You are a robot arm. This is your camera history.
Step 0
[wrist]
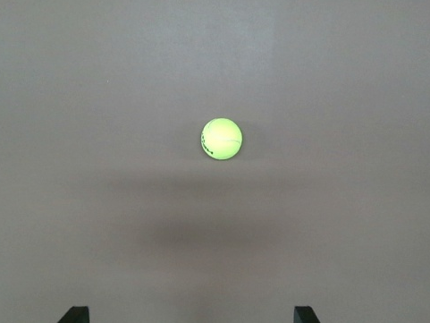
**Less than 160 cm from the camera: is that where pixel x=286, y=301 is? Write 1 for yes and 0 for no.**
1

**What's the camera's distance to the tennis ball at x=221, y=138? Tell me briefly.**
53.2 cm, roughly.

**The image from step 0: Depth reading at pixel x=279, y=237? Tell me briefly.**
62.1 cm, roughly.

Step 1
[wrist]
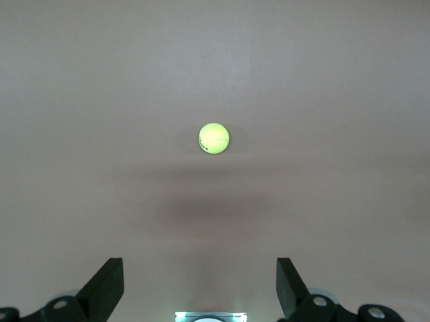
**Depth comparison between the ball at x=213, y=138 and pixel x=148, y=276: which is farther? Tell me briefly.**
Pixel x=148, y=276 lies farther out.

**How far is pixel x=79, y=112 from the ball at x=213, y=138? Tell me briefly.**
About 30.7 cm, straight-line.

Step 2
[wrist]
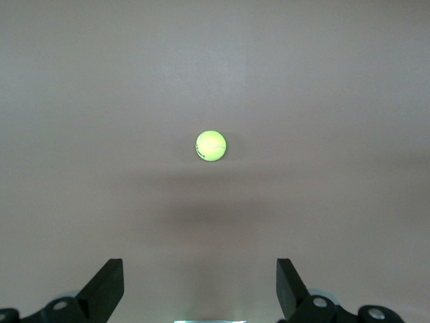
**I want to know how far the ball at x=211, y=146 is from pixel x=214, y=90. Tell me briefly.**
I'd say 12.9 cm.

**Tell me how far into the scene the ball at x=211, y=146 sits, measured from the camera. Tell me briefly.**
Close to 54.1 cm.

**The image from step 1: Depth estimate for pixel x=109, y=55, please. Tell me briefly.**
About 55.1 cm.

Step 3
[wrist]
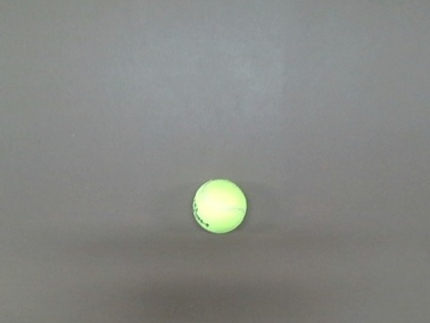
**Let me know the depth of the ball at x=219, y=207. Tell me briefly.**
Somewhere near 51.4 cm.

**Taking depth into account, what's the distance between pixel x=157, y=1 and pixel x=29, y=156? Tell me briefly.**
About 25.4 cm apart.

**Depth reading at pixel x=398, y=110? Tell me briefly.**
56.1 cm from the camera.

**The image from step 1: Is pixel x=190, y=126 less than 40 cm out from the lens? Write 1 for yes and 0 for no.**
0

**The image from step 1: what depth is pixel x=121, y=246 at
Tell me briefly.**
The depth is 65.0 cm.

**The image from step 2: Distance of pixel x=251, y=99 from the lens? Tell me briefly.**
Looks like 57.6 cm.

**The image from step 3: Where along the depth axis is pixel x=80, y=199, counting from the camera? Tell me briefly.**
Depth: 57.0 cm.

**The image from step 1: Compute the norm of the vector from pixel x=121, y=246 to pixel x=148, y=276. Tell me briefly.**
Around 10.7 cm, point to point.

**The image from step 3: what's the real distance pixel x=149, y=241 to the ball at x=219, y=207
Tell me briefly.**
roughly 12.1 cm

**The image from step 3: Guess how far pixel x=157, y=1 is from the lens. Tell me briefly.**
The camera is 55.6 cm from pixel x=157, y=1.

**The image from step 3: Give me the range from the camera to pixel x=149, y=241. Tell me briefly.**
The depth is 57.3 cm.

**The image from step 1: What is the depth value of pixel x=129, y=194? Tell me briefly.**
62.0 cm.

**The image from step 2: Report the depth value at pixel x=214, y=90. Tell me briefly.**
Somewhere near 57.2 cm.

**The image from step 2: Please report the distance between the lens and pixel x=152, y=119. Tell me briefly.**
That's 58.4 cm.

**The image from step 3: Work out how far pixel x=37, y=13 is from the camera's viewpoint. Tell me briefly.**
About 55.8 cm from the camera.

